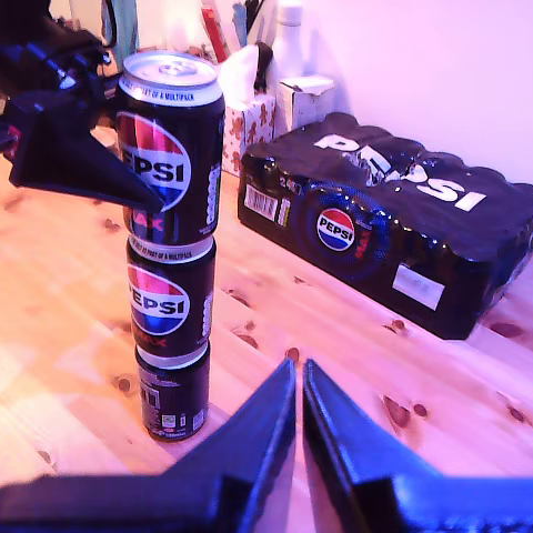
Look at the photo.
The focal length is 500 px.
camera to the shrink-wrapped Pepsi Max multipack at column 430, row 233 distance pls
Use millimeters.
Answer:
Roughly 593 millimeters from the viewpoint.
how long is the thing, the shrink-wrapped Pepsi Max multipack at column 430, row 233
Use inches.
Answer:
Approximately 15.1 inches.
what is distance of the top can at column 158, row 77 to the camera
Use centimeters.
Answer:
Depth: 28.6 centimeters.
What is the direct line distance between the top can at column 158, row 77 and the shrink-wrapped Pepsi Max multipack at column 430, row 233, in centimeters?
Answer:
My estimate is 39.5 centimeters.
